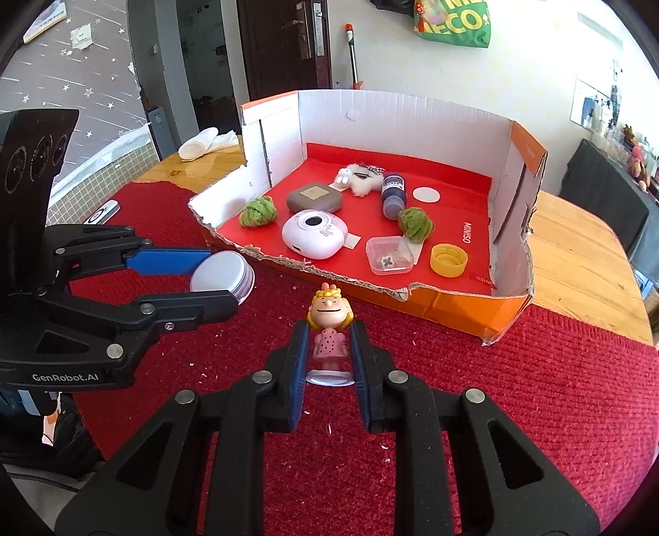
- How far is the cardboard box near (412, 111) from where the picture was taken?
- roughly 9.9 inches
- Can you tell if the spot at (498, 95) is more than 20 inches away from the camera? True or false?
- true
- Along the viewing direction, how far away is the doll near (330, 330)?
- roughly 4.5 inches
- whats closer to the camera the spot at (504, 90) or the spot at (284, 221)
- the spot at (284, 221)
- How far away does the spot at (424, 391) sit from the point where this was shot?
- roughly 2.7 inches
